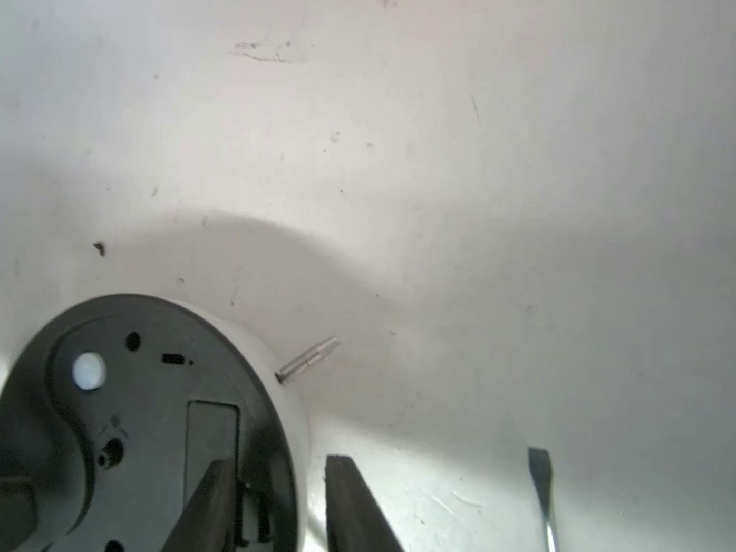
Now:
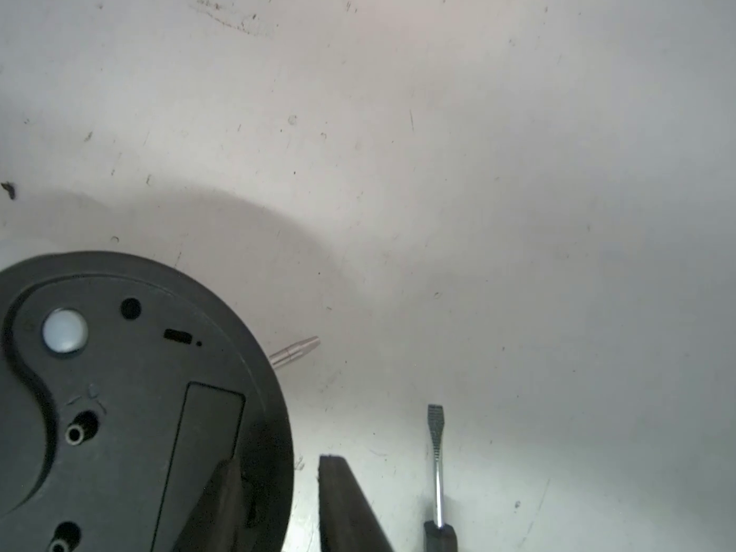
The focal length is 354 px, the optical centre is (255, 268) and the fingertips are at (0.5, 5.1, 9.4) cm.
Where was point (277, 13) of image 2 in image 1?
[310, 34]
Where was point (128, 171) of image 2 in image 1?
[187, 216]
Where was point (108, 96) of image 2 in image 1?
[168, 151]
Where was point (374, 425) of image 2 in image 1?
[460, 468]
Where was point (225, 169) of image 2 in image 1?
[271, 199]
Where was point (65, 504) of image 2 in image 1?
[107, 524]
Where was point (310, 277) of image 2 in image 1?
[365, 300]
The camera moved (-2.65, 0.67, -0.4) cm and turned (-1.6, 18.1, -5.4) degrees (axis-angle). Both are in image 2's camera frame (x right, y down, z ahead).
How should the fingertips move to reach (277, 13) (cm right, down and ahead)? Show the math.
Same point in image 1: (310, 34)
Lens distortion: small
With the camera's turn undone = (310, 34) rotated by (1.6, -18.1, 5.4) degrees = (220, 23)
Disparity in x = 220 - 277 = -57 px
Pixels from centre = 220 - 255 = -35 px
Depth = (focal length * move right - pixels from centre * move ahead) / disparity = (354 * (-2.65) - (-35) * (-0.4)) / (-57) = (-938.1 - 14) / (-57) = -952.1 / (-57) = 16.7 cm
Right of the camera: about 1.0 cm
Down from the camera: about -11.3 cm
From the fingertips = (right, down, depth) - fingertips = (1.0, -11.3, 16.7) - (0.5, 5.1, 9.4) = (0.5, -16.4, 7.3) cm
Is that point where the fingertips would close? no
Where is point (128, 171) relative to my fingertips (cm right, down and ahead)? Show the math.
Same point in image 1: (187, 216)
Lens distortion: small
With the camera's turn undone = (187, 216) rotated by (1.6, -18.1, 5.4) degrees = (65, 186)
Disparity in x = 65 - 128 = -63 px
Pixels from centre = 65 - 255 = -190 px
Depth = (focal length * move right - pixels from centre * move ahead) / disparity = (354 * (-2.65) - (-190) * (-0.4)) / (-63) = (-938.1 - 76) / (-63) = -1014.1 / (-63) = 16.1 cm
Right of the camera: about -5.8 cm
Down from the camera: about -4.1 cm
From the fingertips = (right, down, depth) - fingertips = (-5.8, -4.1, 16.1) - (0.5, 5.1, 9.4) = (-6.3, -9.2, 6.7) cm
Is that point where the fingertips would close? no
